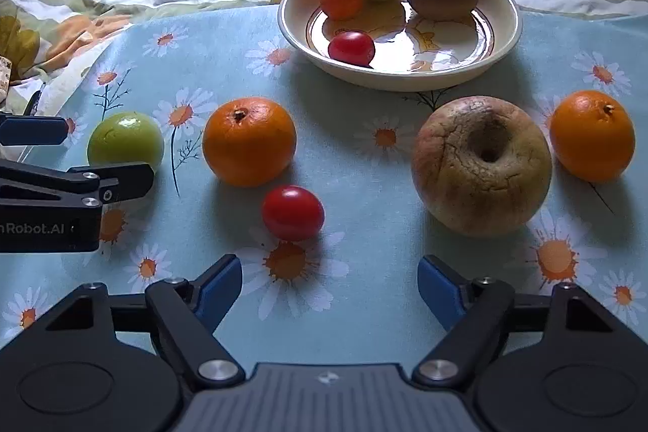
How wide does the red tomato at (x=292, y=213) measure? 0.032 metres
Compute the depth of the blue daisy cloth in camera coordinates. 0.187 metres
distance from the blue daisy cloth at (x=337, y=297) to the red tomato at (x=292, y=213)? 0.050 metres
